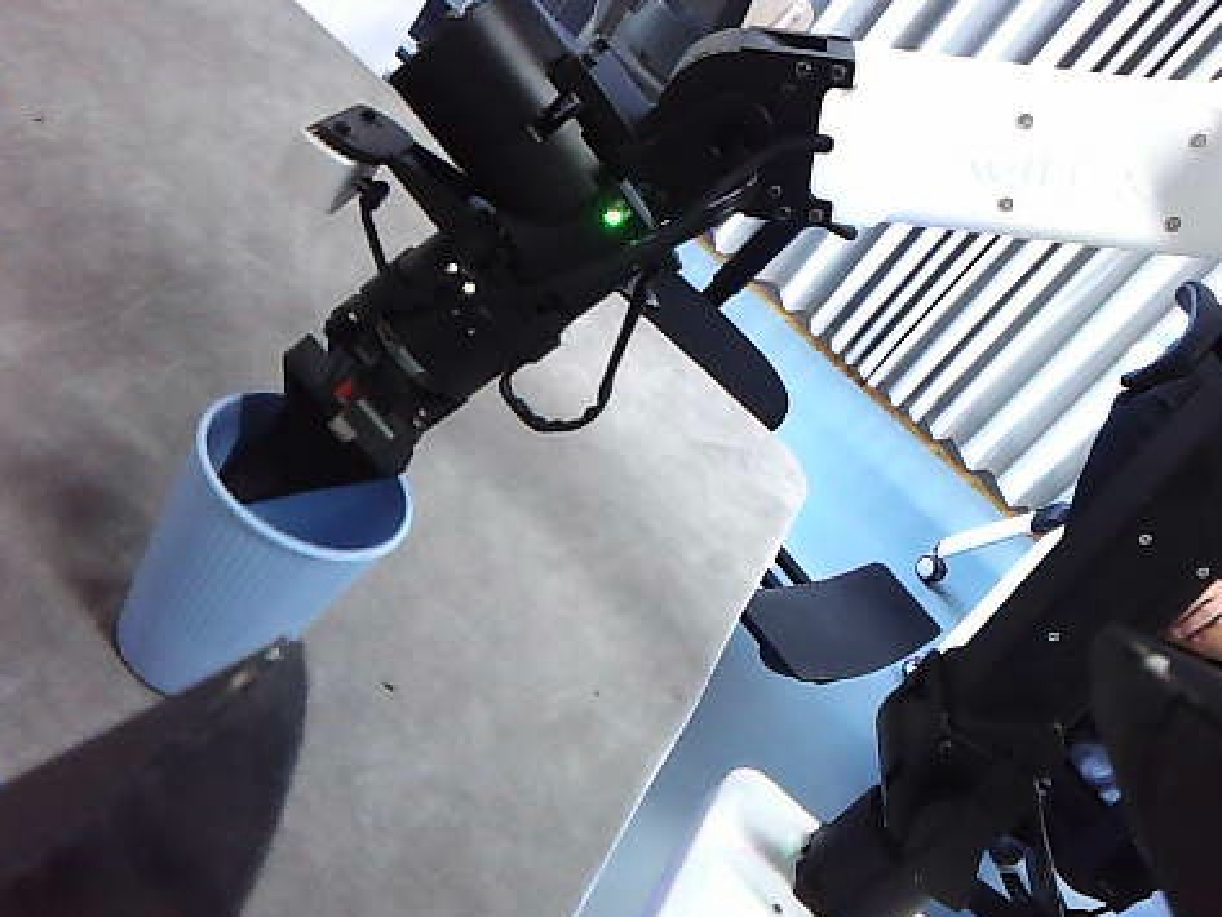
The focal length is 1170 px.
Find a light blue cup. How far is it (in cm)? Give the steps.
Position in the image: (231, 577)
Opposite edges: (165, 508), (321, 609)
Span in pixels = sqrt((321 - 165)^2 + (609 - 508)^2) = 186 px
Physical span: about 6.7 cm
Depth = focal length * physical span / span in pixels = 1170 * 6.7 / 186 = 42.1 cm
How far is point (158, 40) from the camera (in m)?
0.80
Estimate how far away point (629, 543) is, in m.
0.73
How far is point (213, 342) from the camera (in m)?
0.62
